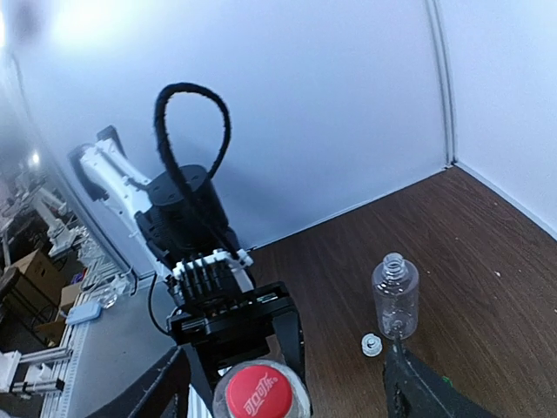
A curtain drawn sideways across the camera's view hides the red cap at (259, 391) sooner than the bottle at (395, 278). Was it drawn from the left or right?
A. right
B. left
B
A shout from the camera bounces off each object. Which of the red cap at (259, 391) or the white cap at (372, 346) sends its echo back quicker?
A. the white cap
B. the red cap
B
If the red cap at (259, 391) and the bottle at (395, 278) swapped places, would the red cap at (259, 391) end up farther from the camera than it is now?
A. yes
B. no
A
If the bottle at (395, 278) tows the red cap at (259, 391) behind it, which way is the pair heading in the image, left or right?
A. right
B. left
A
